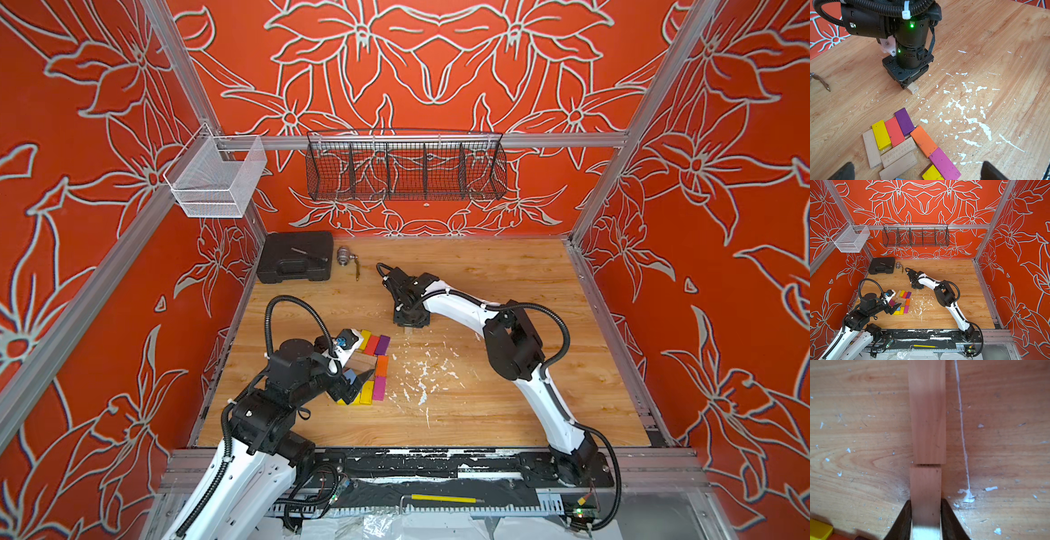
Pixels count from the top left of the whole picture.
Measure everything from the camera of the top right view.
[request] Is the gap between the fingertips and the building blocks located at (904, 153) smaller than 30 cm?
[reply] Yes
